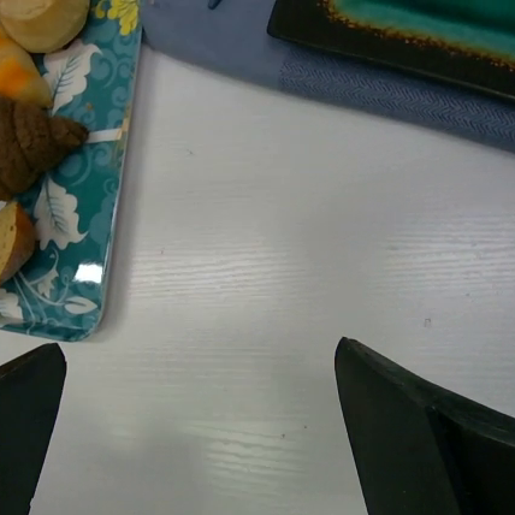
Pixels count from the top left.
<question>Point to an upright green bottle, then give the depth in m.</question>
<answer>not in this picture</answer>
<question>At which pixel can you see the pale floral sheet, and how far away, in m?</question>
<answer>not visible</answer>
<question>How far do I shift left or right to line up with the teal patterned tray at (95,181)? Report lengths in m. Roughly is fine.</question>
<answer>left 0.08</answer>
